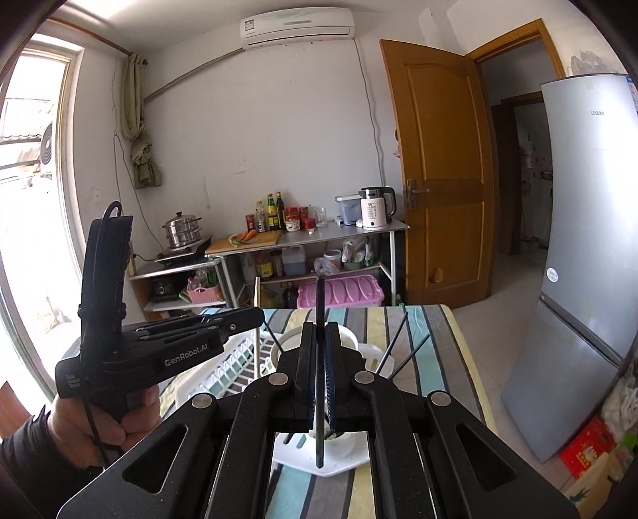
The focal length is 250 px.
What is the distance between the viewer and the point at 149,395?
0.124 meters

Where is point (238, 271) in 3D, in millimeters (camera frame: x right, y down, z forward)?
(-533, 21, 1610)

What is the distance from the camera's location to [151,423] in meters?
0.120

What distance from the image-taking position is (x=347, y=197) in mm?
1500

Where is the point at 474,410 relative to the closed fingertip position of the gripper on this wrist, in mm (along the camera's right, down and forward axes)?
(257, 197, 162)

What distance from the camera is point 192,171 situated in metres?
1.587

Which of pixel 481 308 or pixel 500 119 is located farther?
pixel 500 119

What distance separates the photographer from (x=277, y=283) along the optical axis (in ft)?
5.918

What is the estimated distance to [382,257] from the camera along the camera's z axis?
67.49 inches

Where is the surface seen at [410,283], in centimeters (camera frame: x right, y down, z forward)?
(63.3, 10.5, 158.9)

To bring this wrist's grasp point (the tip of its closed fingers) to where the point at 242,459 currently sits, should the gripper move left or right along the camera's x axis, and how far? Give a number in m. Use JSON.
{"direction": "left", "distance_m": 0.019}

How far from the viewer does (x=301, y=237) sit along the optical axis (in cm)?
143.8

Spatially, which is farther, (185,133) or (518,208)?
(518,208)

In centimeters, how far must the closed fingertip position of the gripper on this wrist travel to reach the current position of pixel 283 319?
54.1

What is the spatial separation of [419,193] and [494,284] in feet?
4.407

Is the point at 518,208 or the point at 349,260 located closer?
the point at 349,260

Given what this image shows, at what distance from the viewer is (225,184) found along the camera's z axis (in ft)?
5.383

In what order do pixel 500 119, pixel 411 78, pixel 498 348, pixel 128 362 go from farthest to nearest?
pixel 500 119 → pixel 498 348 → pixel 411 78 → pixel 128 362

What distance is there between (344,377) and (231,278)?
146.1 cm

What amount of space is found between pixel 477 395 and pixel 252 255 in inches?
61.45

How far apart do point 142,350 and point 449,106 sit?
1.801 m

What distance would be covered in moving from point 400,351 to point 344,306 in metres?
0.962

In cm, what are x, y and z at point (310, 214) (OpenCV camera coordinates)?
(-4.6, -37.7, 170.9)

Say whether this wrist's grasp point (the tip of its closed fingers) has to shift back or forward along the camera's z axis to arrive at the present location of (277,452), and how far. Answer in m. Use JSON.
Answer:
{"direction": "forward", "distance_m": 0.155}

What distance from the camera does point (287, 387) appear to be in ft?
0.245

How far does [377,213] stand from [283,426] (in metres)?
1.346

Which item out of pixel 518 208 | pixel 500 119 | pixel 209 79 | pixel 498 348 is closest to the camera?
pixel 498 348
